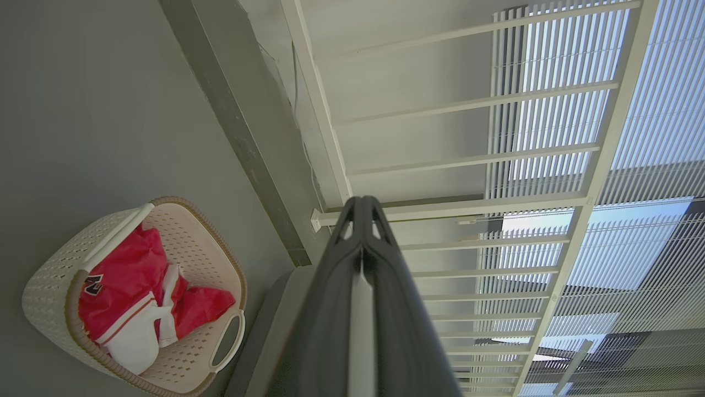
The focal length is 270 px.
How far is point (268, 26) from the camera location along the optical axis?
82.6 cm

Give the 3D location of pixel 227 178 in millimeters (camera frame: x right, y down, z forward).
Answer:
(-337, -31, 730)

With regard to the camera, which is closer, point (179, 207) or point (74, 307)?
point (74, 307)

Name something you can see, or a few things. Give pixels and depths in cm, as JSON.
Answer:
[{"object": "basket", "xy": [206, 259], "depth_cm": 50.5}]

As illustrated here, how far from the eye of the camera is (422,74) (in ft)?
3.142

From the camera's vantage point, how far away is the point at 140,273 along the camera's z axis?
0.383m

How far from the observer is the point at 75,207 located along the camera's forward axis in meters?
0.386

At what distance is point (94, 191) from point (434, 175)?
1062 millimetres

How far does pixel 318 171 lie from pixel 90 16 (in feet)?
2.820

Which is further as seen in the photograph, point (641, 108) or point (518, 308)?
point (518, 308)

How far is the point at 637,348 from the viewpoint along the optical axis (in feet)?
4.922

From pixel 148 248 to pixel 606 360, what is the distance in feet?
8.141

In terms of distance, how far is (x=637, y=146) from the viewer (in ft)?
3.029

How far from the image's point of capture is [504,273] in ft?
3.859

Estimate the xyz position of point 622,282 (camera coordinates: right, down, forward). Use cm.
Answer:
(131.9, 44.8, 123.7)

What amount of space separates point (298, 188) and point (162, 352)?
627 mm

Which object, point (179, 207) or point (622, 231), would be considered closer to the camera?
point (179, 207)

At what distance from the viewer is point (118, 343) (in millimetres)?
363
